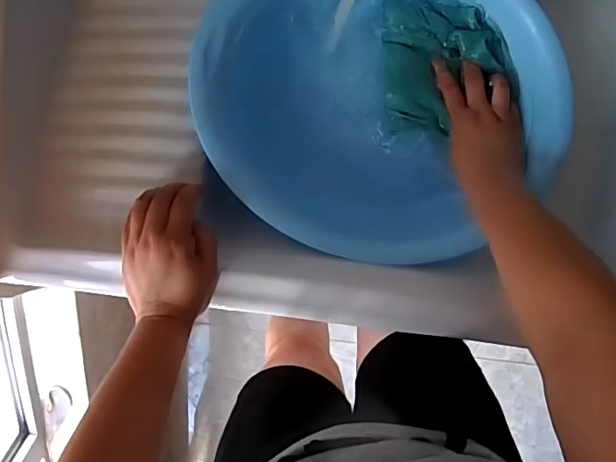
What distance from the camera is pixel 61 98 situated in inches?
21.01

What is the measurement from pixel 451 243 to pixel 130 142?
1.245ft

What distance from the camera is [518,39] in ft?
1.71

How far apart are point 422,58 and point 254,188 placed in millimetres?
244

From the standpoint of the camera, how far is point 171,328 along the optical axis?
0.48m

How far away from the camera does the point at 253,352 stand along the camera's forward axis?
4.595 feet

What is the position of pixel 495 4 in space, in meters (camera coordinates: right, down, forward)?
(0.198, -0.252, 0.521)

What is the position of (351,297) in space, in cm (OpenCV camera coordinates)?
(4.3, 6.6, 52.7)

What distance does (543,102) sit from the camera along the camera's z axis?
0.52 meters

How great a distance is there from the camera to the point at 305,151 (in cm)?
57.9

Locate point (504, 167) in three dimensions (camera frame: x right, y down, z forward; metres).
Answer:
(0.194, -0.067, 0.508)

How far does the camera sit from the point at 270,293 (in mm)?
537

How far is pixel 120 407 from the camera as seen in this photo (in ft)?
1.29

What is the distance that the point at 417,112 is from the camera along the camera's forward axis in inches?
23.26
